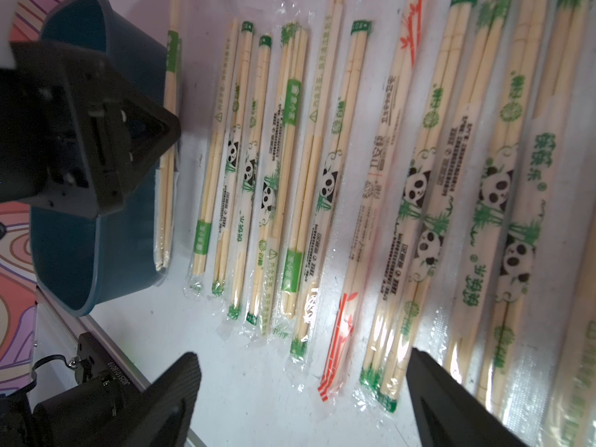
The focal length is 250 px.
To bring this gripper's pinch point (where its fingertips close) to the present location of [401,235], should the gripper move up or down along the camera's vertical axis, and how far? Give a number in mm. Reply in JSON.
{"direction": "up", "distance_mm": 44}

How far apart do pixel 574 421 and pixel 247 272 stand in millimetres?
192

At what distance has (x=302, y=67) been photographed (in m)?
0.171

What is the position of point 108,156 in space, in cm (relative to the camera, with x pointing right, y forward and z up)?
(-9.5, 13.0, 3.1)

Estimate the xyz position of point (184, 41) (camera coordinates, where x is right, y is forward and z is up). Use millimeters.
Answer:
(-106, 241, 160)

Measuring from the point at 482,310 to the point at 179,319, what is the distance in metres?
0.252

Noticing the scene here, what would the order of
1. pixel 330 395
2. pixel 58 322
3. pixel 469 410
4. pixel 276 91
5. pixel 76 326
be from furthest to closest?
1. pixel 58 322
2. pixel 76 326
3. pixel 276 91
4. pixel 330 395
5. pixel 469 410

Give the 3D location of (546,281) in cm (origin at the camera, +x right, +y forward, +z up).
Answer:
(11.0, 10.6, -2.4)

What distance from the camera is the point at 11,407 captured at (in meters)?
0.264

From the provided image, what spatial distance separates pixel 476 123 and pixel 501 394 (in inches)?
4.74

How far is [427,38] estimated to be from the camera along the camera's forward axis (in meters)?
0.129

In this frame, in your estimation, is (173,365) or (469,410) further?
(173,365)

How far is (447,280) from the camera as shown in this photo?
128 millimetres

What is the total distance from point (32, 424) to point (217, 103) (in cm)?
35.4

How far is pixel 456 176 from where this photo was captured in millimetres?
121

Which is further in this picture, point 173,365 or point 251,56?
point 251,56

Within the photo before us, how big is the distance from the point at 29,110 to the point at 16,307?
21.41 inches

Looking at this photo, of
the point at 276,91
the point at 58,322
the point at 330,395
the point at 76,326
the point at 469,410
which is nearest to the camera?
the point at 469,410

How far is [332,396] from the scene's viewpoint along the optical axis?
0.532 ft

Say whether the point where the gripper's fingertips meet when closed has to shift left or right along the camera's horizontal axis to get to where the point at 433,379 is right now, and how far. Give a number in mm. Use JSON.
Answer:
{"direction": "right", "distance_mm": 37}

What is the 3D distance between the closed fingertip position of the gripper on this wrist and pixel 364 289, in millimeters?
68

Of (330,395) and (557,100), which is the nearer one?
(557,100)

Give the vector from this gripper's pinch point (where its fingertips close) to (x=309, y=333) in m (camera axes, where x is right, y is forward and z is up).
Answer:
(0.003, 0.076, -0.020)

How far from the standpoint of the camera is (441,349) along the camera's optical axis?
129 mm

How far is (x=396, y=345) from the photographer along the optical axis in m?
0.139

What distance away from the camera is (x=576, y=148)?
100 mm

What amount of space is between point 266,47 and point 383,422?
24.7 centimetres
